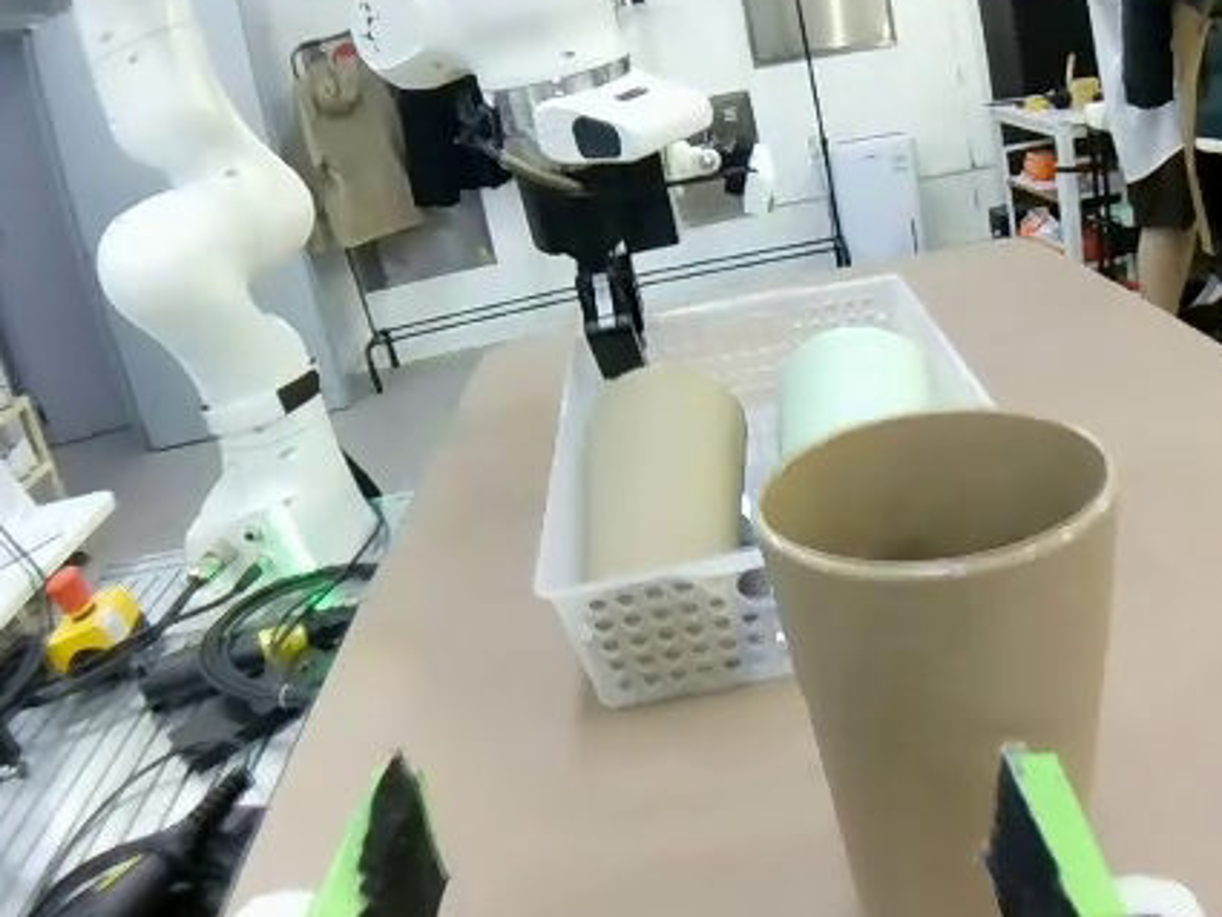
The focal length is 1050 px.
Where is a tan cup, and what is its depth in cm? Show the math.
Location: (898, 504)
Endpoints: (816, 741), (1102, 664)
Size in the image = sqrt((1102 - 816)^2 + (741 - 664)^2) = 296 px
Actual size: about 7.1 cm
Distance from the camera = focal length * actual size / size in the image = 1050 * 7.1 / 296 = 25.2 cm
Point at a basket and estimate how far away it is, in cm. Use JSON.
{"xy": [694, 628], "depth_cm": 42.4}
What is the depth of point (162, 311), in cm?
78.3
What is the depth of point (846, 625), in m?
0.217
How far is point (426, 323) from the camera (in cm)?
409.8
